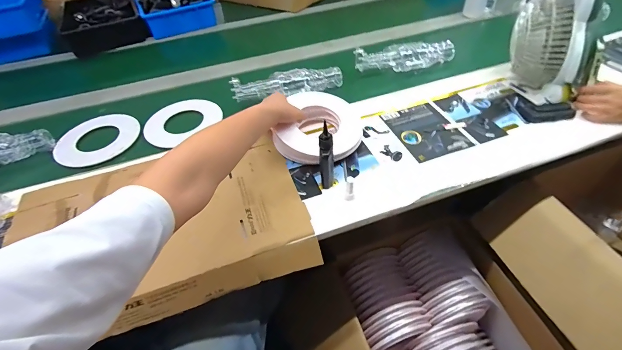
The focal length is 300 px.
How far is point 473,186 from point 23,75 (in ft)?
4.83

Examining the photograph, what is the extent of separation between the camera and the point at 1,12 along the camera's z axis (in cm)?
96.6

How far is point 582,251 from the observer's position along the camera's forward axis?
648 mm

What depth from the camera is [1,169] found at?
27.25 inches

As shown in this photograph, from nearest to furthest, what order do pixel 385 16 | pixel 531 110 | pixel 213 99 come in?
1. pixel 531 110
2. pixel 213 99
3. pixel 385 16

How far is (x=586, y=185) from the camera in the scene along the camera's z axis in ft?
3.08

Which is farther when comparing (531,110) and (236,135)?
(531,110)

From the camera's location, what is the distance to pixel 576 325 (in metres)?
0.62

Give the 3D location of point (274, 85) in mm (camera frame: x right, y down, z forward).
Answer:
(-98, -242, 819)

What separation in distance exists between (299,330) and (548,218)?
0.68m

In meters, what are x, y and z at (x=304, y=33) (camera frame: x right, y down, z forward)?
(-0.029, -0.599, 1.283)

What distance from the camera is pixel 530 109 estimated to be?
0.74 meters

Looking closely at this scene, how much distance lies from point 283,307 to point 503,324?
0.65 meters

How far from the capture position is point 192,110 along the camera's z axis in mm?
816

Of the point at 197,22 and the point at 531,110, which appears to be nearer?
the point at 531,110

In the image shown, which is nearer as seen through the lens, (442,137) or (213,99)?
(442,137)

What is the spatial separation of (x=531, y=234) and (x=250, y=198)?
2.173ft

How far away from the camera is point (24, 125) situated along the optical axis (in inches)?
32.83

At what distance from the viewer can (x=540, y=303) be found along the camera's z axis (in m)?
0.67

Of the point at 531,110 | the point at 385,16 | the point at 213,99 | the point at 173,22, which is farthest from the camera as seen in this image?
the point at 385,16

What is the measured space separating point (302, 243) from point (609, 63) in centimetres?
101.7

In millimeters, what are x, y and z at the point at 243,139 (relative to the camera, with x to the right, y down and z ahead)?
(-109, -58, 492)

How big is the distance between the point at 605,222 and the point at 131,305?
49.80 inches
